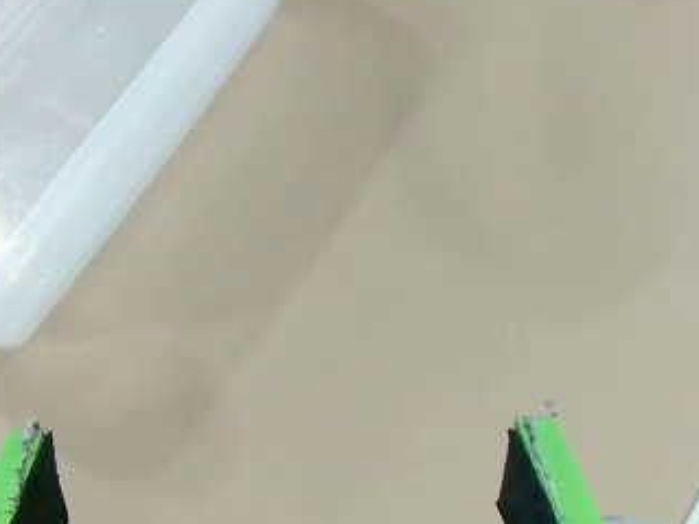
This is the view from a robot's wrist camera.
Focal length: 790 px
Q1. Does point <500, 5> appear closer to the camera than point <209, 369> in this picture?
A1. Nope.

Q2. From the camera, how far is the plastic container at <25, 58>?
A2. 0.475 m.

Q3. distance from camera to point <239, 104>?
A3. 0.486 m.

Q4. Is the separation between point <305, 518> and the camera under 0.8 m?
A4. Yep.

Q5. is the camera less than 0.6 m away from point <121, 165>
A5. Yep.

